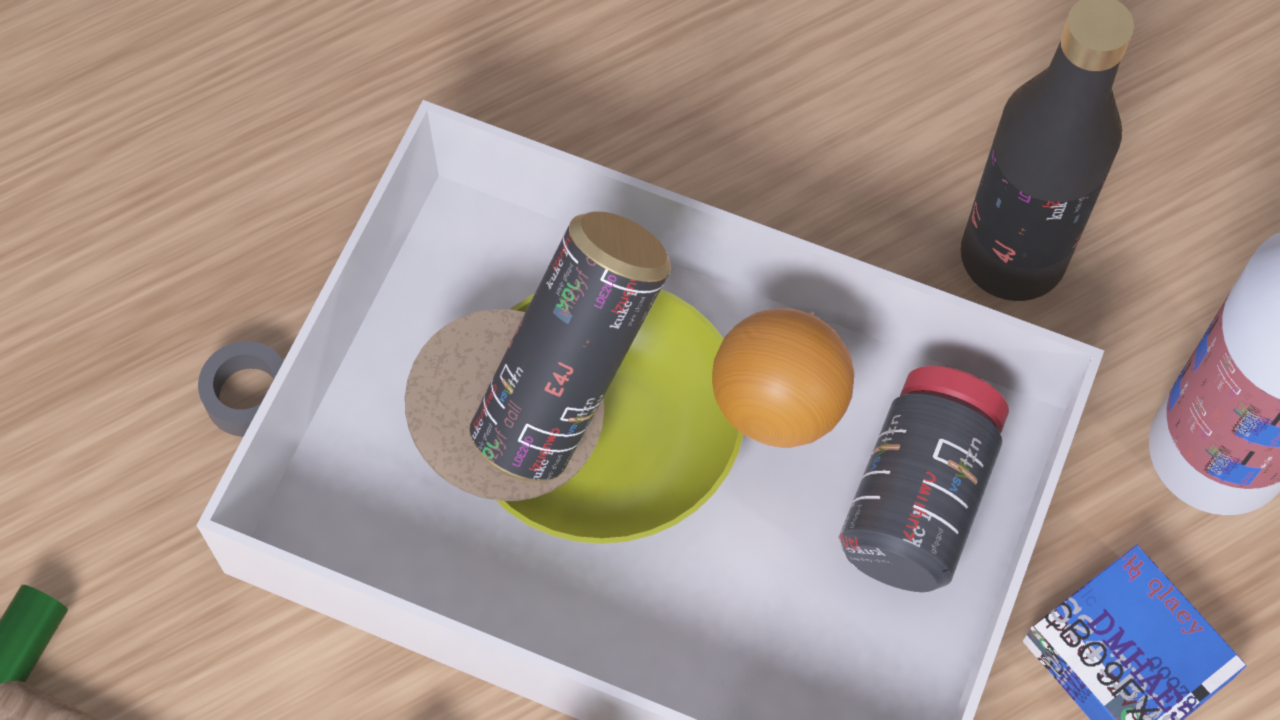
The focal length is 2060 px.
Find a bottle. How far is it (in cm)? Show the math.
Location: (1049, 159)
Endpoints: (997, 129), (1110, 166)
Span in the image = sqrt((1110 - 997)**2 + (166 - 129)**2) = 119 px
True span ~ 5.8 cm
Distance from the camera = focal length * true span / span in the image = 2060 * 5.8 / 119 = 100.4 cm
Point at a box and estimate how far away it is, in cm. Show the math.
Location: (1133, 646)
Endpoints: (1075, 702), (1190, 603)
Span in the image = sqrt((1190 - 1075)**2 + (702 - 603)**2) = 152 px
True span ~ 7.7 cm
Distance from the camera = focal length * true span / span in the image = 2060 * 7.7 / 152 = 104.4 cm
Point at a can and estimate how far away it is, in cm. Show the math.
Location: (569, 345)
Endpoints: (506, 474), (632, 221)
Span in the image = sqrt((632 - 506)**2 + (474 - 221)**2) = 283 px
True span ~ 14.0 cm
Distance from the camera = focal length * true span / span in the image = 2060 * 14.0 / 283 = 101.9 cm
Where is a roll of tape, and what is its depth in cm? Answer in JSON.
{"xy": [223, 370], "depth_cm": 110.4}
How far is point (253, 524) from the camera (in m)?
1.071
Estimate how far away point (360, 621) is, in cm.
104.3
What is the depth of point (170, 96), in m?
1.186
